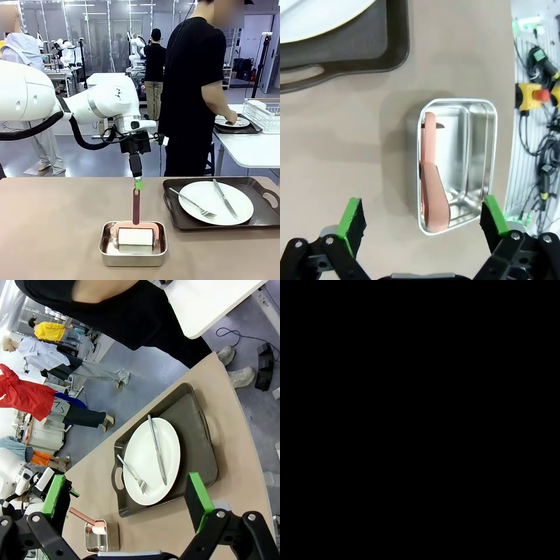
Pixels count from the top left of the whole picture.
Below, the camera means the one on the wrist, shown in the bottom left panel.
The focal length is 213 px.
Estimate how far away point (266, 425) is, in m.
1.143
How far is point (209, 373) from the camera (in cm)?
53.2
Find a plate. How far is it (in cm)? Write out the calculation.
Location: (151, 458)
Endpoints: (148, 504), (154, 418)
Apparent size = √((154 − 148)² + (504 − 418)²) = 86 px
True size ≈ 25.1 cm
Depth = focal length × true size ÷ apparent size = 213 × 25.1 ÷ 86 = 62.2 cm
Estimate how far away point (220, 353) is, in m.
1.520
